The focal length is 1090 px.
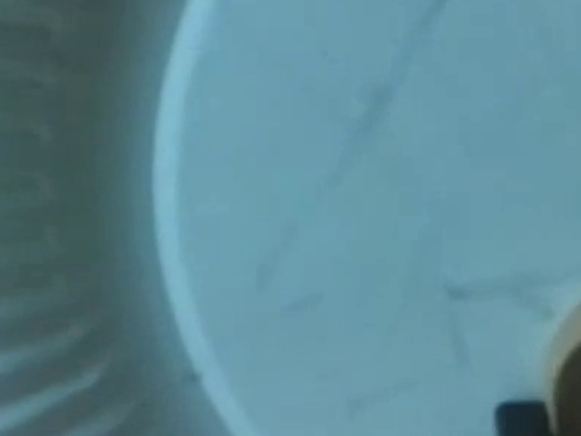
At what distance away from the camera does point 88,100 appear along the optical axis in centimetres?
16.4

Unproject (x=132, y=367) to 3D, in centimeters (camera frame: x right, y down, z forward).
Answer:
(-2.5, 2.4, 17.7)

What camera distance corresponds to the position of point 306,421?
0.565 ft

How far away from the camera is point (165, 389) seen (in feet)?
0.58

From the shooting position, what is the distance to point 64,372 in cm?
17.8

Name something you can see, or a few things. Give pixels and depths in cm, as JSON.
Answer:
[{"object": "white paper plate", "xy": [5, 218], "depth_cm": 17.0}]

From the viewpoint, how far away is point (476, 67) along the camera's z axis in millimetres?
150

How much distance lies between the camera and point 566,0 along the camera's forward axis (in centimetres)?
14.4

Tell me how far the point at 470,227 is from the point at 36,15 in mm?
67

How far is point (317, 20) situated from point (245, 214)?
0.100 ft

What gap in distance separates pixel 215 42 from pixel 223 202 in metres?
0.02

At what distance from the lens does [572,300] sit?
0.514 feet

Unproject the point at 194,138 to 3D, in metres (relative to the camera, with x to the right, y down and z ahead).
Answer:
(-0.013, -0.011, 0.162)

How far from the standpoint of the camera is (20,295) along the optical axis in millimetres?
174
